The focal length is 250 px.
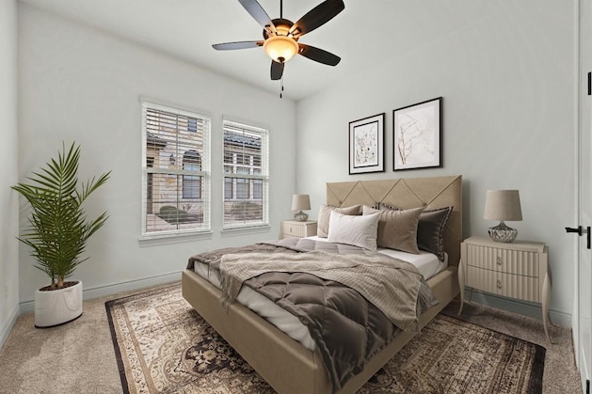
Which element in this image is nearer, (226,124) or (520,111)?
(520,111)

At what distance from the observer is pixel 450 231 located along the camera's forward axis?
8.94ft

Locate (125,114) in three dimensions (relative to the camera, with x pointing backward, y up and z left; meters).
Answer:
(-3.04, 0.99, 2.04)

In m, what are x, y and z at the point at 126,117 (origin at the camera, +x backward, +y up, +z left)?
(-3.04, 0.96, 2.03)

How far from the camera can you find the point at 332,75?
3826 millimetres

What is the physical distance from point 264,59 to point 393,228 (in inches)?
107

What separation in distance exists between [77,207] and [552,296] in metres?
4.44

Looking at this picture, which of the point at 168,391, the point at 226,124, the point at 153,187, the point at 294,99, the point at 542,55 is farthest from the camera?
the point at 294,99

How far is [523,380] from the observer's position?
5.06ft

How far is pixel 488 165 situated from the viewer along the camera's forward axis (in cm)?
261

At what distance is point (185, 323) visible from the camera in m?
2.28

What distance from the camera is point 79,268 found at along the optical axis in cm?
274

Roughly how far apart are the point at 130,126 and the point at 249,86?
6.30 ft

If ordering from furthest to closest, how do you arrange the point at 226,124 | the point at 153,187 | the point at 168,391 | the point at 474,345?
the point at 226,124 > the point at 153,187 > the point at 474,345 > the point at 168,391

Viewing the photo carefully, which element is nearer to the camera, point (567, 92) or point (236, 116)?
point (567, 92)

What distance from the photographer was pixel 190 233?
3.56 meters

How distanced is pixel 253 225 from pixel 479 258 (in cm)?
309

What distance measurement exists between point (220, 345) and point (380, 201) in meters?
2.43

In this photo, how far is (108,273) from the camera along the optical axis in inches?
115

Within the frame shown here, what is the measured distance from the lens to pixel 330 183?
4.01m

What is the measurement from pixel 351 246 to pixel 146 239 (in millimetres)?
2515

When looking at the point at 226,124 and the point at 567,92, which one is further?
the point at 226,124

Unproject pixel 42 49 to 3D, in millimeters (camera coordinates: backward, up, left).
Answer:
(-2559, 1491, 2554)
